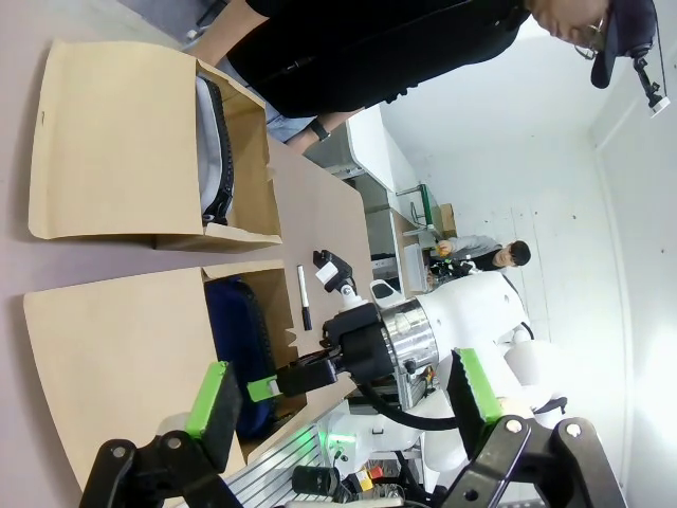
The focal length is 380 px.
Of the pair the point at (196, 377) and the point at (561, 219), the one farther out is the point at (561, 219).
The distance between the lens and the point at (19, 290) is 0.9 feet.
From the lens, the point at (502, 212) is about 9.7 feet away.
